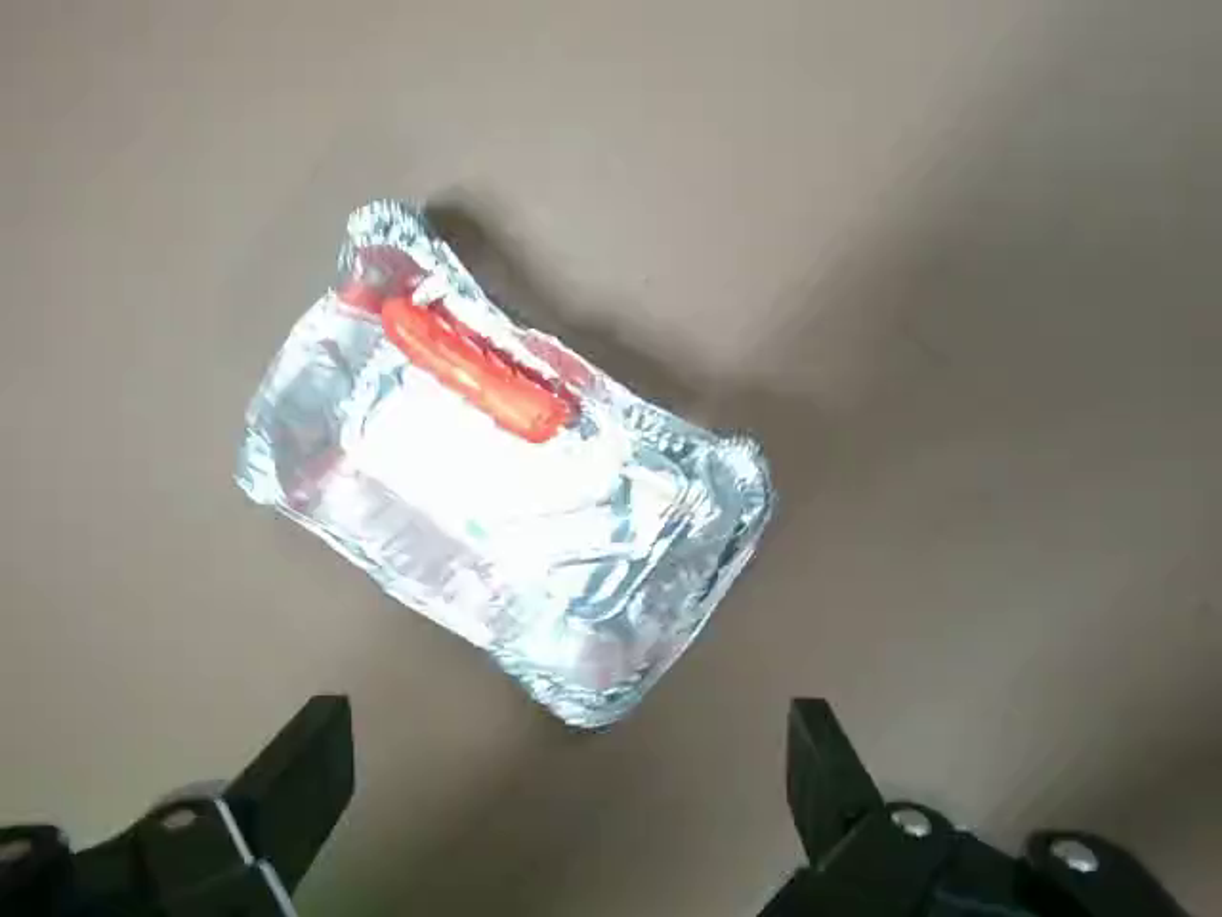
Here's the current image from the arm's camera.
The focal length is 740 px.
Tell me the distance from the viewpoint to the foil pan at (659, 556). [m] 0.350 m
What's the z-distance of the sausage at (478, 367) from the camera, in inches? 13.3 in
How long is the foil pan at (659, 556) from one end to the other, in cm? 23.4 cm
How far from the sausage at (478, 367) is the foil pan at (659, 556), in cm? 12.1 cm
